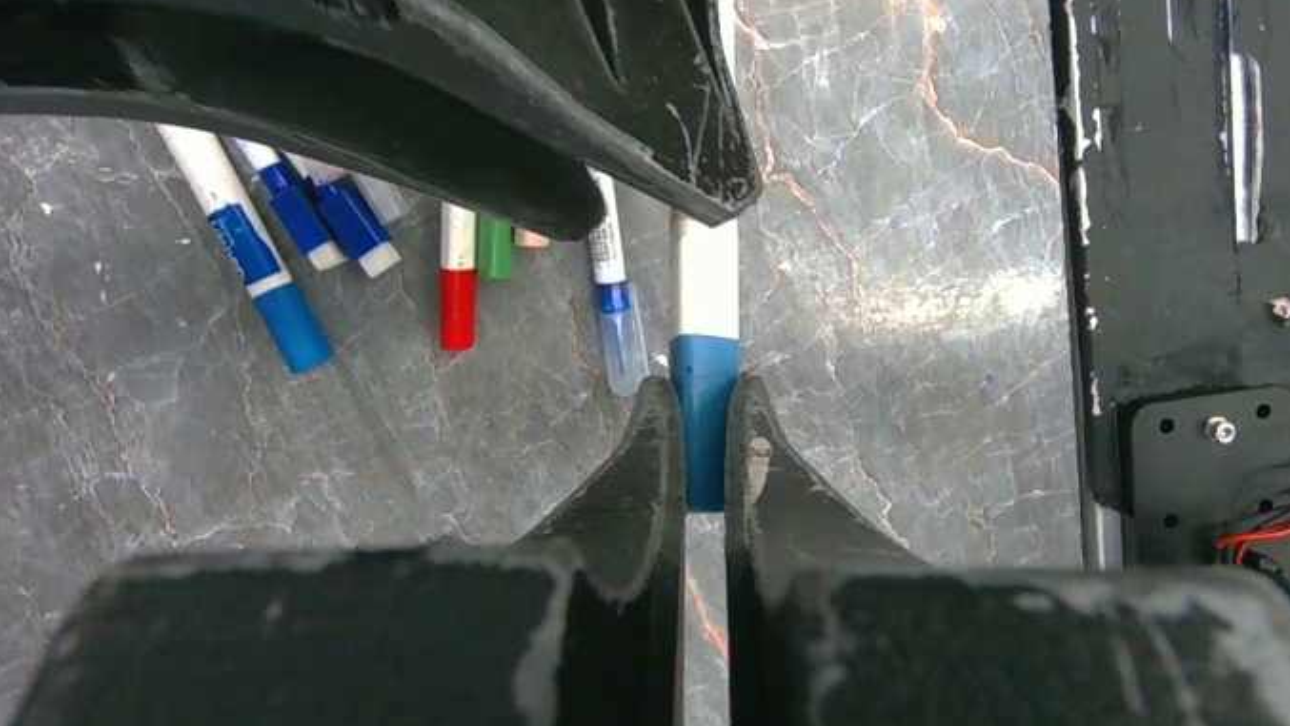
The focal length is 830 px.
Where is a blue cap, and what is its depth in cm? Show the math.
Pixel: (296, 332)
Edge pixels: (272, 291), (316, 367)
Span in pixels = √((316 − 272)² + (367 − 291)²) = 88 px
Physical span ≈ 3.1 cm
Depth = focal length × physical span ÷ span in pixels = 830 × 3.1 ÷ 88 = 29.2 cm
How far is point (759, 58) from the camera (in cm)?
30.0
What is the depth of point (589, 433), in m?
0.316
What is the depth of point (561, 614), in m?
0.035
